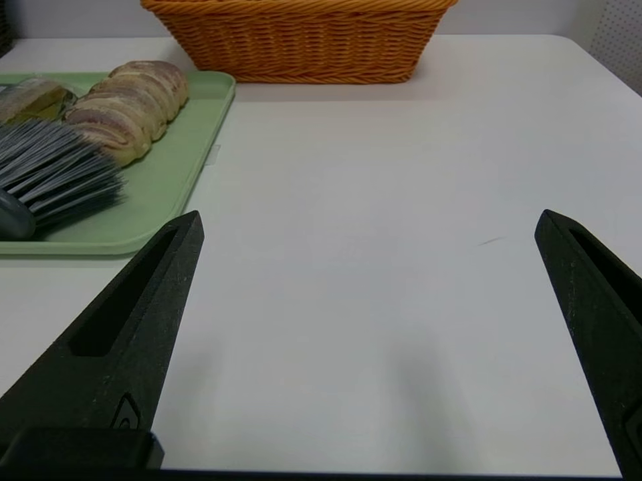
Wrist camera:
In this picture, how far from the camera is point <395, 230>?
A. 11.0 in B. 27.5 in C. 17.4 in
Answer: A
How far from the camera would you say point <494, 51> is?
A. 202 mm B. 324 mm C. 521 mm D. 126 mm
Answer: C
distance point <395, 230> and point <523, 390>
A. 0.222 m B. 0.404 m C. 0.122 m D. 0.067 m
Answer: C
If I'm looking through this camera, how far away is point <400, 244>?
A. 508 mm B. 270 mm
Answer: B
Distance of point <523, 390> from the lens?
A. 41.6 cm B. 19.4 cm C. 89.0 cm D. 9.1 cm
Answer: B
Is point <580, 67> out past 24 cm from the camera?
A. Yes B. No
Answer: A
